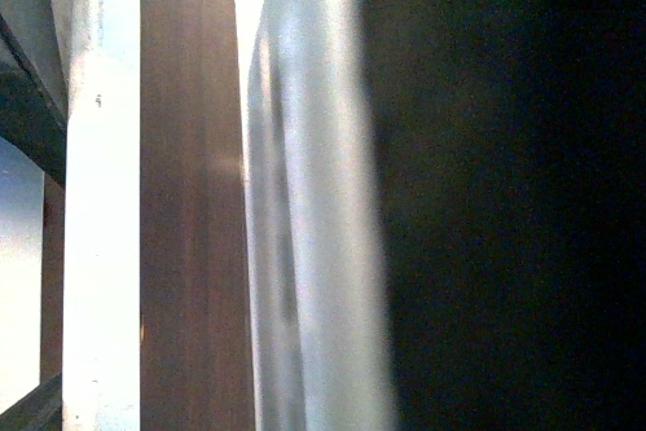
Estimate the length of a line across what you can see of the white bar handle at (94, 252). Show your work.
Actual span: about 1.2 cm
Endpoints: (65, 252), (139, 252)
Span in pixels = 139 - 65 = 74 px
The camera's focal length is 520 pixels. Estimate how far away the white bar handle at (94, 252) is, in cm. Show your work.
Depth = focal length * actual span / span in pixels = 520 * 1.2 / 74 = 8.4 cm
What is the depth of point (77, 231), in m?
0.083
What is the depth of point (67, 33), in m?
0.085
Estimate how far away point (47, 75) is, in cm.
8.0
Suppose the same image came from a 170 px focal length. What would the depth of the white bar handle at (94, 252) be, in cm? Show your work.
Depth = focal length * actual span / span in pixels = 170 * 1.2 / 74 = 2.8 cm
